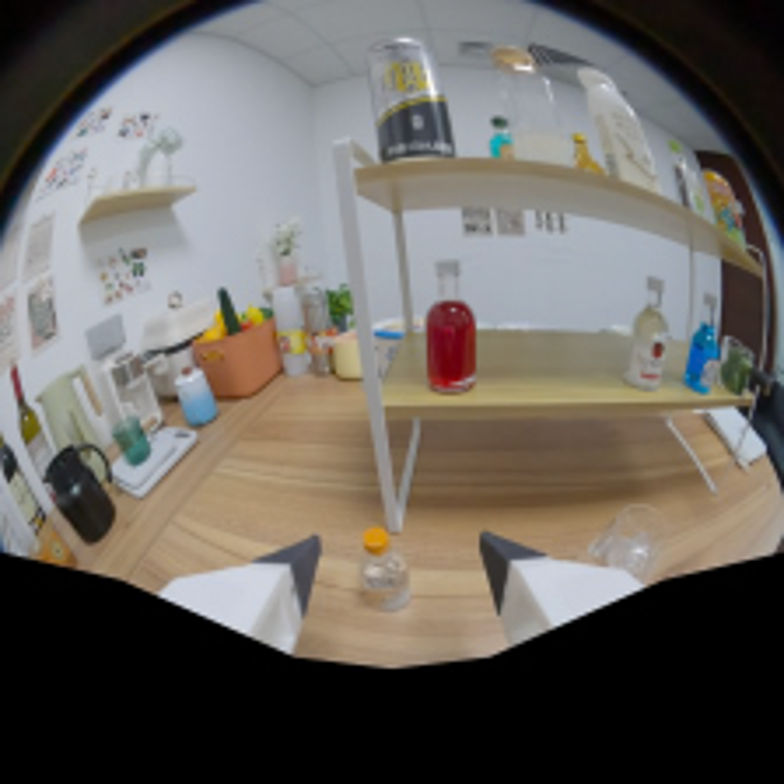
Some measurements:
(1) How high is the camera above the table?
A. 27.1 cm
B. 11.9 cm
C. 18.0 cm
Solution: A
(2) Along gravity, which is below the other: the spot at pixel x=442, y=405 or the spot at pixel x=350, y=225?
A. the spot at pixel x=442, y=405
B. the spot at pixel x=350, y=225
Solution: A
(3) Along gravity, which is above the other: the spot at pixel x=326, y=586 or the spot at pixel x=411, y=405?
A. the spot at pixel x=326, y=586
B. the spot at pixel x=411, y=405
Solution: B
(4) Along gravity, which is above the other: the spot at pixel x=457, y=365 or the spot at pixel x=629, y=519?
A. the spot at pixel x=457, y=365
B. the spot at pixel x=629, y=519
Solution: A
